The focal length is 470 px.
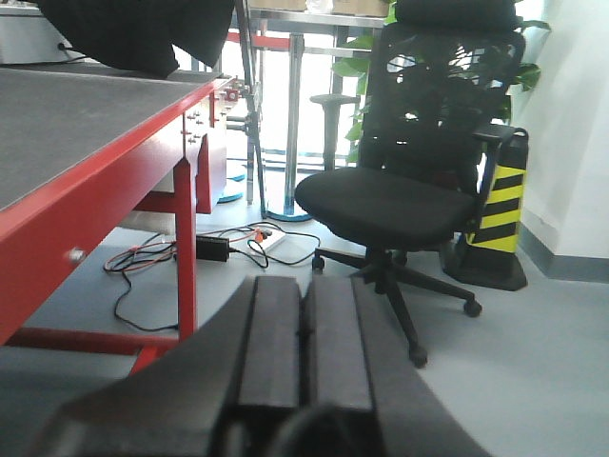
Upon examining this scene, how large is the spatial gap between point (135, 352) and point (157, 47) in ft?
2.671

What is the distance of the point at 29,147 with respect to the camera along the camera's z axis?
2.067 feet

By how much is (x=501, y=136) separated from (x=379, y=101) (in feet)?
1.924

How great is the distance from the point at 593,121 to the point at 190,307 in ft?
5.090

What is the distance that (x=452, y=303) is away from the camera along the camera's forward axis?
1.725 meters

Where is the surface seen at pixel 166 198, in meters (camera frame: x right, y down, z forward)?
(-0.294, -0.016, 1.070)

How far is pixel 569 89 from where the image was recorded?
73.26 inches

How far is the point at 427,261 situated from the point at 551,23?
3.766 ft

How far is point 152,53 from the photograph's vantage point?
1253 millimetres

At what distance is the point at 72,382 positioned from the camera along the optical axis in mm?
1255

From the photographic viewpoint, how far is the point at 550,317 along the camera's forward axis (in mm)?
1661

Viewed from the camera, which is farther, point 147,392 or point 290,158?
point 290,158

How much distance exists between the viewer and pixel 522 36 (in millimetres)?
1466

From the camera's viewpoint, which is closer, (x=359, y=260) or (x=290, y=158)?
(x=359, y=260)

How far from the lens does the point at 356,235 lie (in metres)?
1.328

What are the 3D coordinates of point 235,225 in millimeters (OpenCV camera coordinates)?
(-283, 94, 2243)

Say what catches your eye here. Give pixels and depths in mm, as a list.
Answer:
- red metal-framed table [114,162]: 618 mm

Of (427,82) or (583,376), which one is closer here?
(583,376)
